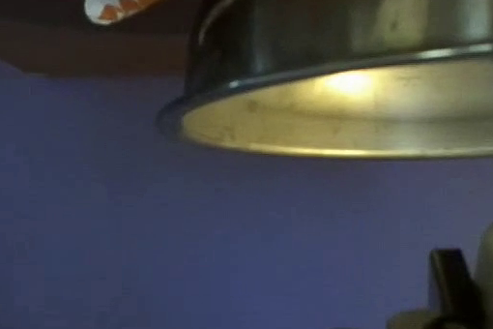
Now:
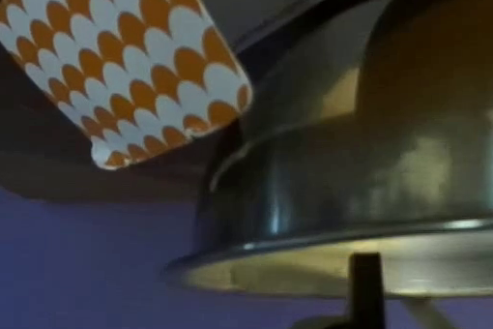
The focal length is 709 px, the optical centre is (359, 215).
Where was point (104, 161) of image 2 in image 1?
[98, 15]
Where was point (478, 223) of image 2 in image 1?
[451, 52]
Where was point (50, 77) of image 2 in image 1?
out of view
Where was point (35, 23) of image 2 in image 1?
out of view
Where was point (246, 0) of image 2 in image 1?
out of view
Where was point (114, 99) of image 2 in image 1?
out of view
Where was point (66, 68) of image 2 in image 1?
out of view
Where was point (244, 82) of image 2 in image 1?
out of view
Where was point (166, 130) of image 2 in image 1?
out of view
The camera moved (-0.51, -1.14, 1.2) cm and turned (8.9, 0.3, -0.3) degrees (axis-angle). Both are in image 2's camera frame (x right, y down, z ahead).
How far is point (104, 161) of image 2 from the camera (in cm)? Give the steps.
Same point in image 1: (98, 15)
Lens distortion: small
Without the rotation = (98, 15) rotated by (-8.9, -0.3, 0.3) degrees = (103, 128)
Shift in y = 128 - 161 = -33 px
Pixels from centre = 128 - 215 = -87 px
Depth = (focal length · move down - pixels from centre · move ahead) / shift = (709 · (-1.14) - (-87) · 1.2) / (-33) = (-808.26 - (-104.4)) / (-33) = -703.86 / (-33) = 21.3 cm
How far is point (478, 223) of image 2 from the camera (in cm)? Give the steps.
Same point in image 1: (451, 52)
Lens distortion: small
Without the rotation = (451, 52) rotated by (-8.9, -0.3, 0.3) degrees = (446, 165)
Shift in y = 165 - 223 = -58 px
Pixels from centre = 165 - 215 = -50 px
Depth = (focal length · move down - pixels from centre · move ahead) / shift = (709 · (-1.14) - (-50) · 1.2) / (-58) = (-808.26 - (-60)) / (-58) = -748.26 / (-58) = 12.9 cm
